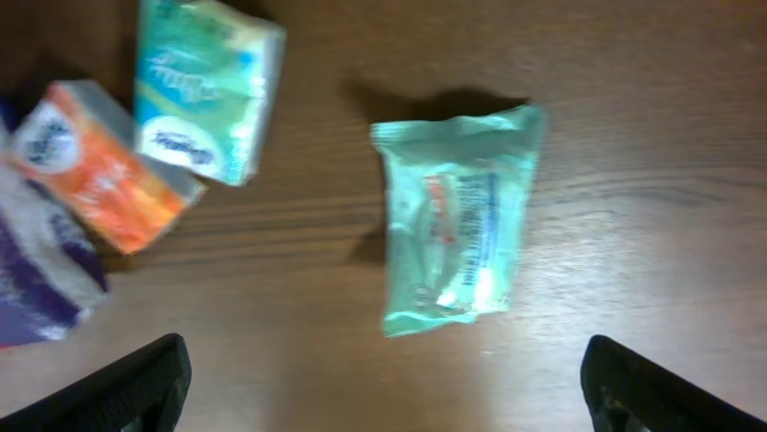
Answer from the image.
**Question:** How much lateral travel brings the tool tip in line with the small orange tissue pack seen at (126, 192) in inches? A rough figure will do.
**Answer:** 5 to the left

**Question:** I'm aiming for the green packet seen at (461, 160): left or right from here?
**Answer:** right

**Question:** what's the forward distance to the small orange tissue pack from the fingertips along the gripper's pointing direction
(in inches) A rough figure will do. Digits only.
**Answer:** 4

